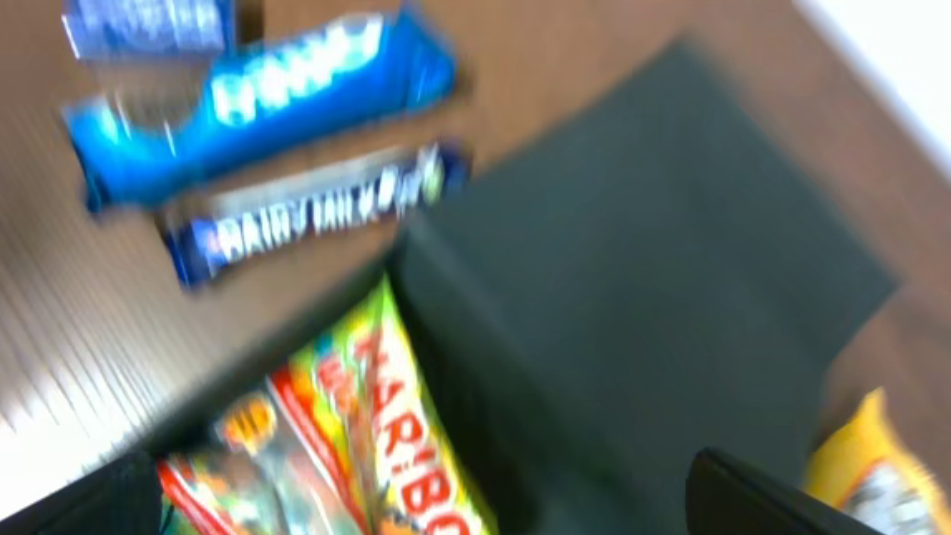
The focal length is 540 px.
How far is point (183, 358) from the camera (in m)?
0.255
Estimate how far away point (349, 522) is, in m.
0.220
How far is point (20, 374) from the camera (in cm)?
24.3
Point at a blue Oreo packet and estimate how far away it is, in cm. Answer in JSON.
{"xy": [365, 68], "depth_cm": 25.6}
